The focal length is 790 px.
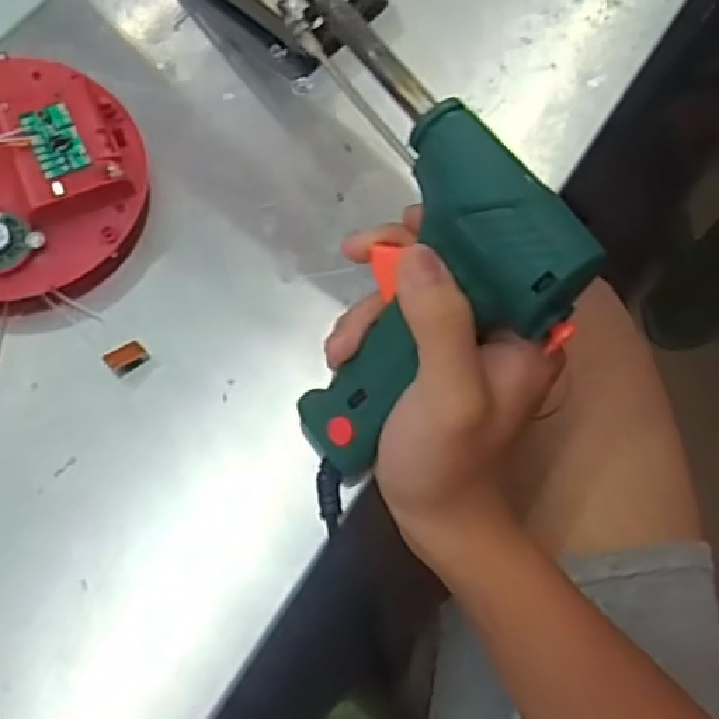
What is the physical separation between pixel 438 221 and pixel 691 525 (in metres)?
0.320

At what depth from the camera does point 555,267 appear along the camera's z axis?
0.270m

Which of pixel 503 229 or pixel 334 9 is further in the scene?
pixel 334 9

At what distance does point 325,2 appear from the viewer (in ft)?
1.043

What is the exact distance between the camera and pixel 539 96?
0.420 m

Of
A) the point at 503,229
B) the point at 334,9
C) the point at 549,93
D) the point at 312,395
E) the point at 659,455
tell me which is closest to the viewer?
the point at 503,229

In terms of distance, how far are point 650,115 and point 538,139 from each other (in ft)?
2.191

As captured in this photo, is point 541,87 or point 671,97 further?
point 671,97

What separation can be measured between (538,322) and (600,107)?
194 mm

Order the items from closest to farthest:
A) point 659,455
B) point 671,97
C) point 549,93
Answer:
point 549,93
point 659,455
point 671,97

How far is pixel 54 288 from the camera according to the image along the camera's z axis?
0.374m

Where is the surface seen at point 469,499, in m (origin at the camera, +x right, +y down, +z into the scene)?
(0.044, 0.054, 0.317)

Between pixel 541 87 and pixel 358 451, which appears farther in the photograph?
pixel 541 87

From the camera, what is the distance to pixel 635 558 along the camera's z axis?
0.453 metres

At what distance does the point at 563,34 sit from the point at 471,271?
0.747 feet

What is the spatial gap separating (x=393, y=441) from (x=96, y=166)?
18.9 centimetres

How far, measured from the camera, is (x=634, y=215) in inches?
41.72

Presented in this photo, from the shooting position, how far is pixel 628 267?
110.3 cm

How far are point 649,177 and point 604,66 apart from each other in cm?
65.7

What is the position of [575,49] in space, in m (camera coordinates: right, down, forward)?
(0.125, -0.179, 0.431)

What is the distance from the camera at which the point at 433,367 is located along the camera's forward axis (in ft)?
0.960

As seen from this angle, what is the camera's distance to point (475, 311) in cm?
29.7

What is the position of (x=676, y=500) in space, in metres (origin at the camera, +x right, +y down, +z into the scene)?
(0.205, 0.090, 0.510)
